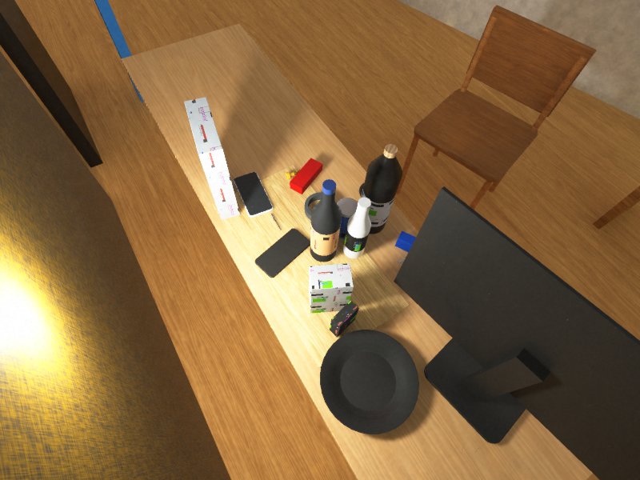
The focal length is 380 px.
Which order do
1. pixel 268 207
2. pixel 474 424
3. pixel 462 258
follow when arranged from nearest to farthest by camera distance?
pixel 462 258, pixel 474 424, pixel 268 207

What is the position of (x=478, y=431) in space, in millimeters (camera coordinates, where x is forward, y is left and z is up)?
(853, -361, -435)

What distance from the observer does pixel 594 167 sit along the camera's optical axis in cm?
224.1

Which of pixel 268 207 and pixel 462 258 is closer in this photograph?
pixel 462 258

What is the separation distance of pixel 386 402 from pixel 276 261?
45.6cm

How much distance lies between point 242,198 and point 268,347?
30.38 inches

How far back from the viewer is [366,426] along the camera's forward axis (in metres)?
0.841

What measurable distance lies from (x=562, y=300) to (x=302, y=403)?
1218mm

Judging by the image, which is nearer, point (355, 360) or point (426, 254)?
point (426, 254)

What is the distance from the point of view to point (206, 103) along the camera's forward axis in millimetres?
963

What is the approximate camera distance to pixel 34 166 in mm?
990

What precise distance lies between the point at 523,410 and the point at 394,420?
0.310 meters

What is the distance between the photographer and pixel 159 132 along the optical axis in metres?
2.253

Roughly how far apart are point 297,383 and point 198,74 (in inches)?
51.14

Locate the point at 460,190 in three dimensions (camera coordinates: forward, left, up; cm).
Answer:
(211.5, -79.2, 27.7)

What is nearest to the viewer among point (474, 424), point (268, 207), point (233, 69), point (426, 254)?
point (426, 254)

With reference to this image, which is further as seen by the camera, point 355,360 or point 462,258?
point 355,360

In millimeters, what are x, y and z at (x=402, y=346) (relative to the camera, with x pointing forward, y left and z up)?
(928, -203, -262)

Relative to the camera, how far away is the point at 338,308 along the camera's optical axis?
969 mm

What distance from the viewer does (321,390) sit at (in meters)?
0.870

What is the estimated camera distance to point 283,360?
1.615 m

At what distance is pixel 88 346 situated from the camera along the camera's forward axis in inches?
29.26

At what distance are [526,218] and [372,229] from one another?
1.352m
